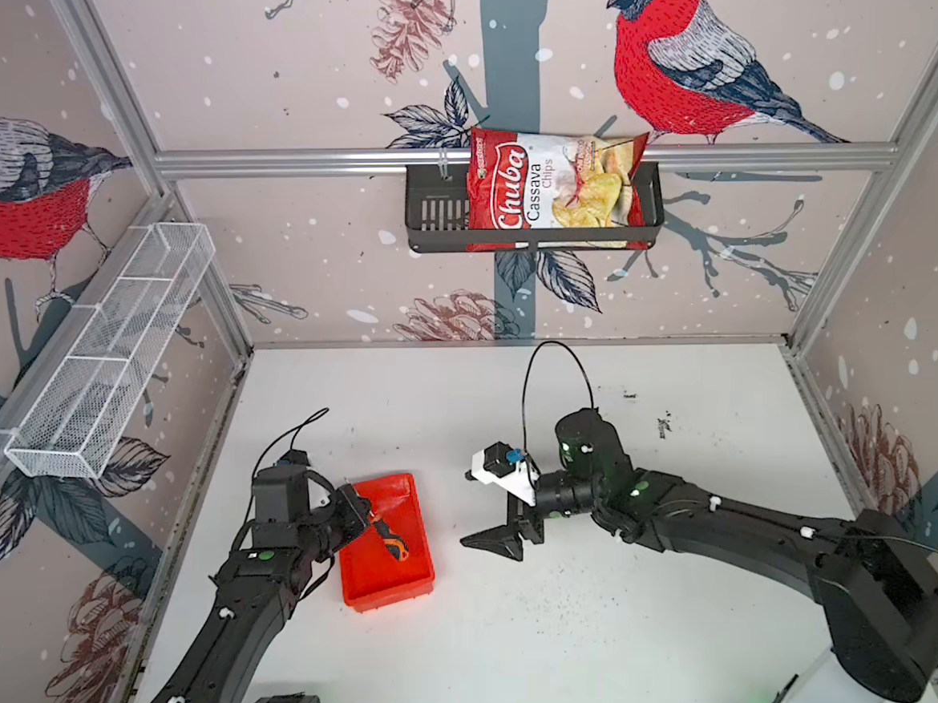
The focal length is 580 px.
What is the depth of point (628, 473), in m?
0.686
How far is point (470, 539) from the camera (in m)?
0.731
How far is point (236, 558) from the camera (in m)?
0.623
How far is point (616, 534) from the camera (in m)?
0.648
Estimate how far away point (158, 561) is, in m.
0.979
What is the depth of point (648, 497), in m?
0.649
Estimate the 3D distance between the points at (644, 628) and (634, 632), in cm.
1.5
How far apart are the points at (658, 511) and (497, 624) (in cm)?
37.5
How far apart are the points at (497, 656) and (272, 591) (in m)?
0.389
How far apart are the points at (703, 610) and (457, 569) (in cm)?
37.9
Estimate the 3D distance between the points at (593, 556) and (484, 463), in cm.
35.2
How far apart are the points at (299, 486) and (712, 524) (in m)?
0.454
